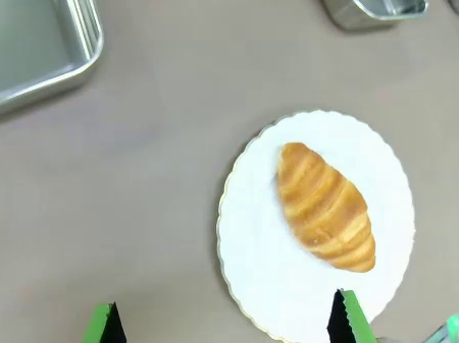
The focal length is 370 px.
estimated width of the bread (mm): 71
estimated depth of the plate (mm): 318
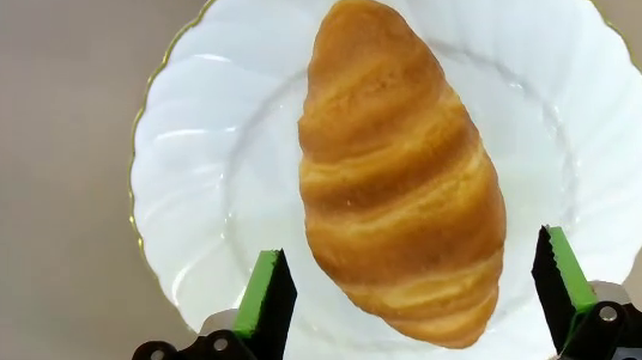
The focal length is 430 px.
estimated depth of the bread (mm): 124
